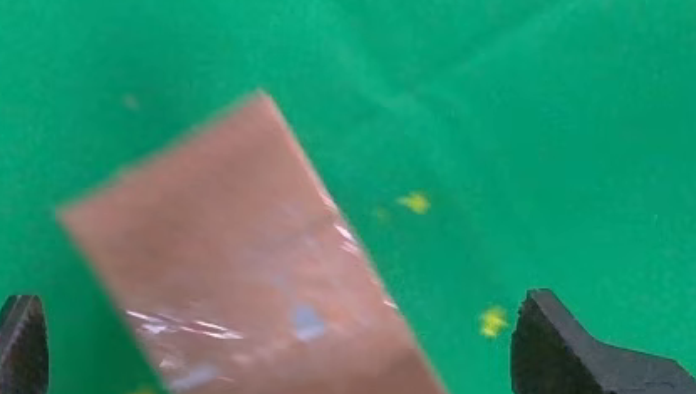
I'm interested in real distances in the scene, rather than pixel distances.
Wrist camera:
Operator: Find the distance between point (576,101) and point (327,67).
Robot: 14.6 cm
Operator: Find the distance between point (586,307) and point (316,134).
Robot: 18.9 cm
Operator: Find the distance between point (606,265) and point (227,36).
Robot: 25.4 cm
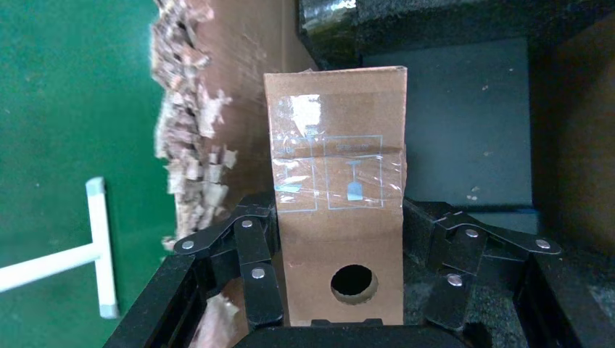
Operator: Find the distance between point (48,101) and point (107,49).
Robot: 10.7 cm
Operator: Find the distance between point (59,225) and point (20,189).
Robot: 7.2 cm
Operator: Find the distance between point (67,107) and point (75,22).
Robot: 9.9 cm
